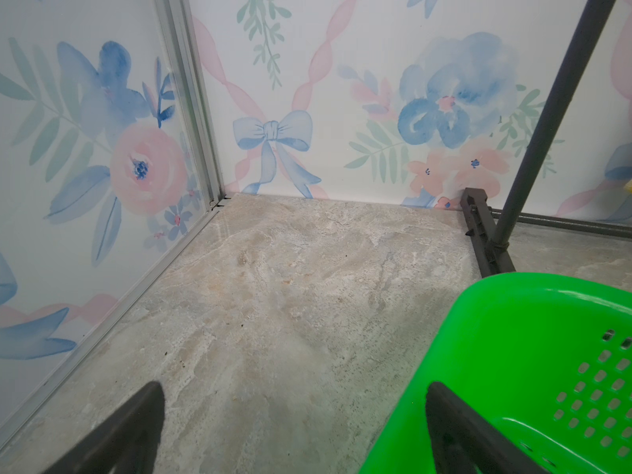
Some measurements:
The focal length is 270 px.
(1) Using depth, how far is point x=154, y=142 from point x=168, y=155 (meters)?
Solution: 0.033
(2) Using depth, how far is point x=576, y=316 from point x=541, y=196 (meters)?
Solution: 0.366
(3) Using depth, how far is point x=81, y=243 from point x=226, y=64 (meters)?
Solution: 0.313
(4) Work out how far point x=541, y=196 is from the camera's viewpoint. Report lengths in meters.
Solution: 0.444
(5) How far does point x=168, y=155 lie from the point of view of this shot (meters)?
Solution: 0.413
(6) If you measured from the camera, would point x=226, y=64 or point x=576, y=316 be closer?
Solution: point x=576, y=316
